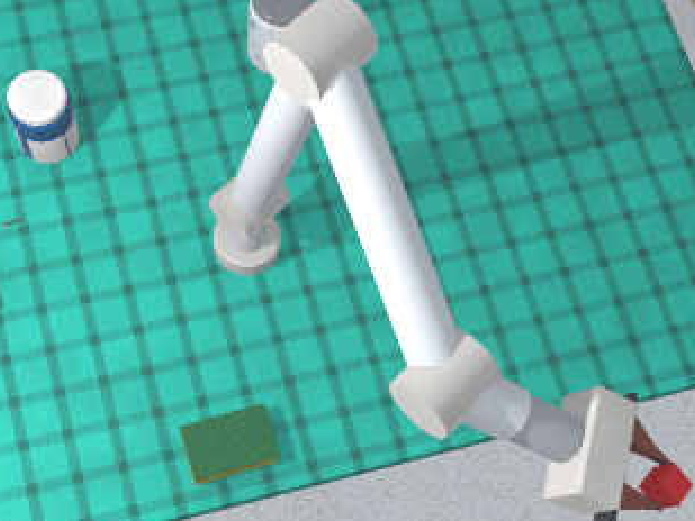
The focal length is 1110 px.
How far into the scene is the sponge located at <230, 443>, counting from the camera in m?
About 1.28 m.
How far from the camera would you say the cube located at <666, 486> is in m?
About 0.99 m.
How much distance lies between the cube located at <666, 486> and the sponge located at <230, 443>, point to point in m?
About 0.51 m.
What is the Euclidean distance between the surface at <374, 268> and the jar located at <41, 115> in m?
About 0.59 m.
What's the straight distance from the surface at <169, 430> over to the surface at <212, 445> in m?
About 0.06 m.
